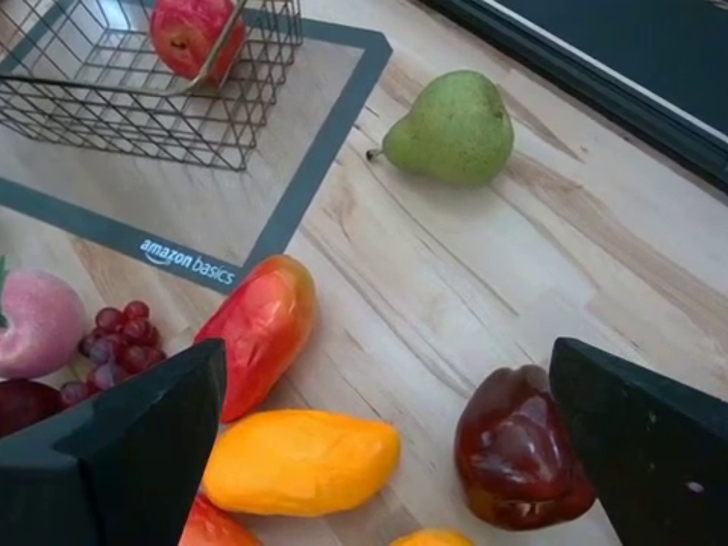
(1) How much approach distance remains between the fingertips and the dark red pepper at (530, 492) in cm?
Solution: 8.8cm.
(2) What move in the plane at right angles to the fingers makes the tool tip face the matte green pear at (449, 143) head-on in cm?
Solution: 6.1cm to the right; 2.2cm up.
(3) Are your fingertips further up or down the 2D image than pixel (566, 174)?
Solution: Down.
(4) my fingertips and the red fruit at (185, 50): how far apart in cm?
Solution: 39.2cm.
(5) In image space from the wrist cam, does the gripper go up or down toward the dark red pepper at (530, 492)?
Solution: Down.
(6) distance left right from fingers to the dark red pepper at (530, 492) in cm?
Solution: 7.7cm to the right.
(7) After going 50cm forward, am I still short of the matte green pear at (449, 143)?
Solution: No.
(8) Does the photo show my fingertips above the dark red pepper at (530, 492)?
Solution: Yes.
